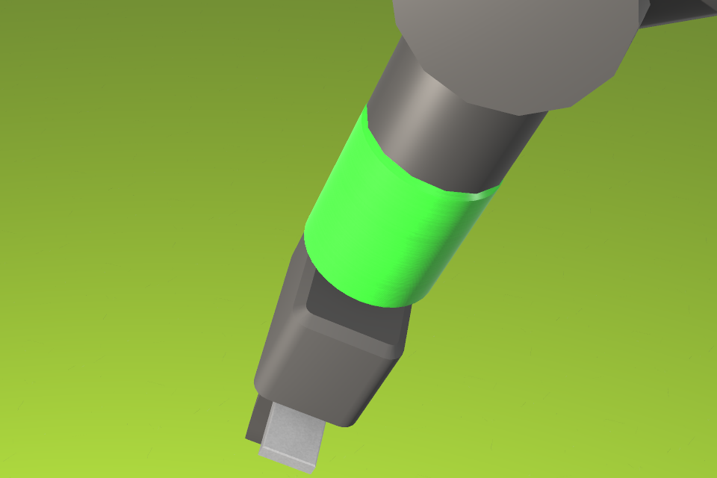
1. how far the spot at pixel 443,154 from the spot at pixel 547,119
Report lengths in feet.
7.0 ft
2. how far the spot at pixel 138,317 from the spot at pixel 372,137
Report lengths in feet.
5.0 ft
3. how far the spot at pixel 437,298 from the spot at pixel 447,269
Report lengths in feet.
0.3 ft
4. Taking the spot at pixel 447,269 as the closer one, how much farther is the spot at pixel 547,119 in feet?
1.5 ft
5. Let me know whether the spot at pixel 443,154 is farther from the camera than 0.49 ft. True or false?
true
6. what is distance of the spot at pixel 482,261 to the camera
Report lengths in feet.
6.4 ft
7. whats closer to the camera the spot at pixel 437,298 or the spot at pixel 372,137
the spot at pixel 372,137
